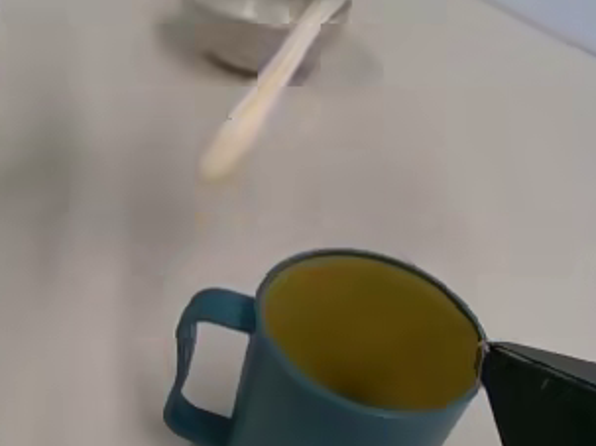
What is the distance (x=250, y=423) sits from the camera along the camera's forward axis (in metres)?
0.262

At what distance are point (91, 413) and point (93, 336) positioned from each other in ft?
0.149

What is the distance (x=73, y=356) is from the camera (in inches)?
13.08

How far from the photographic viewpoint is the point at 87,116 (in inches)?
19.26

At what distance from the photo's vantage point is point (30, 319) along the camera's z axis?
0.345 meters

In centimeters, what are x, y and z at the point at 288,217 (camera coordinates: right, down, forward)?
(-0.7, -0.3, 45.1)

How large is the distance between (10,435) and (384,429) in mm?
153

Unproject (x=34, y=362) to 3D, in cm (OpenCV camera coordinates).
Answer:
(-11.5, 6.1, 32.4)

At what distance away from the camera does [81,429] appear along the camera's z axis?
11.85 inches

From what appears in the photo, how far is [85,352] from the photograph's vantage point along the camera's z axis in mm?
335

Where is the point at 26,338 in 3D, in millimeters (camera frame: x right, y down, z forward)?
(-122, 52, 334)

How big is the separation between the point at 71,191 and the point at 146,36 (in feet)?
0.692

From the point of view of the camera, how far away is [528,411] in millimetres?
94

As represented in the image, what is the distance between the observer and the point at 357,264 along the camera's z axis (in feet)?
0.909

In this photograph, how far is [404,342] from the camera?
0.921ft

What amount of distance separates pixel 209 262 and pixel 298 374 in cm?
17.8
